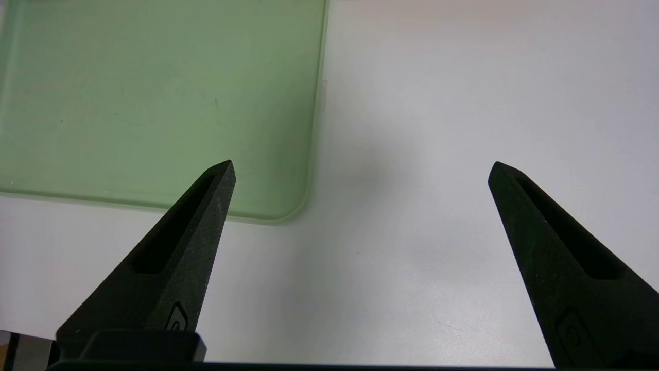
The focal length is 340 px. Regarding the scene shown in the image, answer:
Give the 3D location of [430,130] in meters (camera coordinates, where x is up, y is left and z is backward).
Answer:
(0.052, -0.088, -0.299)

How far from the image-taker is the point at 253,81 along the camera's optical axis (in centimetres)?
33.3

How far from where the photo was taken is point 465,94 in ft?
0.977

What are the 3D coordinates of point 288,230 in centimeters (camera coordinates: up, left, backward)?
(-4.0, 4.0, -30.9)

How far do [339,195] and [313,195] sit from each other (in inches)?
0.95

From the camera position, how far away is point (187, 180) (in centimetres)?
33.2

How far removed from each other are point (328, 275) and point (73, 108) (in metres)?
0.334

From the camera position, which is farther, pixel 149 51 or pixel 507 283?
pixel 149 51

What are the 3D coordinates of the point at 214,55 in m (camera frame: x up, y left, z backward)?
(0.137, 0.121, -0.344)

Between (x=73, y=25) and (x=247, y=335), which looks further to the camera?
(x=73, y=25)

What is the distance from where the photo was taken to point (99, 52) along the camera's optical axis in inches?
14.50

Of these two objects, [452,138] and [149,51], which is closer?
[452,138]

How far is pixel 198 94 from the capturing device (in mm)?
341

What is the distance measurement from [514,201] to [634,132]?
0.849ft

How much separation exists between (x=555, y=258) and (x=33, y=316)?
0.464 metres

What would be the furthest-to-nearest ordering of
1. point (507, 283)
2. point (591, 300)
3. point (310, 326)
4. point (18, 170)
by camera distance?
point (18, 170)
point (310, 326)
point (507, 283)
point (591, 300)

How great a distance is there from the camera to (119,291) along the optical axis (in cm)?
6.7

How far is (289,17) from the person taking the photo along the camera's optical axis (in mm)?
335

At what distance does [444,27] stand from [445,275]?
0.225 m

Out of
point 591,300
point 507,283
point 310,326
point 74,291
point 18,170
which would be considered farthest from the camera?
point 18,170

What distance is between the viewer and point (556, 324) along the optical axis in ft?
0.261

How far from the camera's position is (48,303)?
342 millimetres

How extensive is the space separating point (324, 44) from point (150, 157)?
0.211 m
